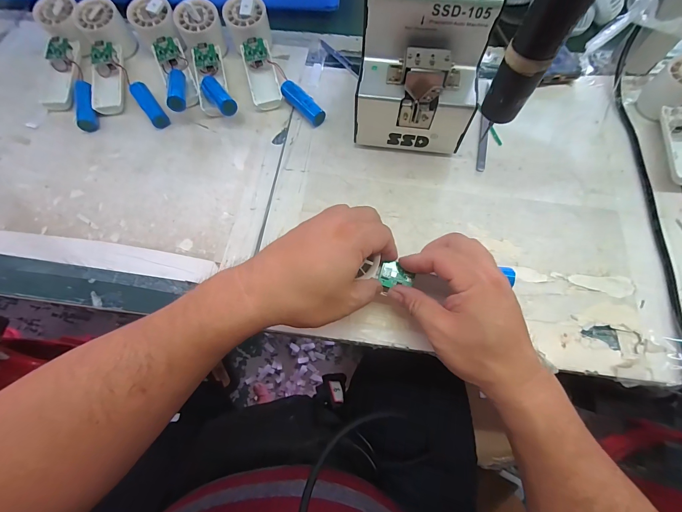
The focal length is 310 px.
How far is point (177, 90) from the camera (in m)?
0.395
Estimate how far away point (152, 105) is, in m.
0.405
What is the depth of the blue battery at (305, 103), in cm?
41.7
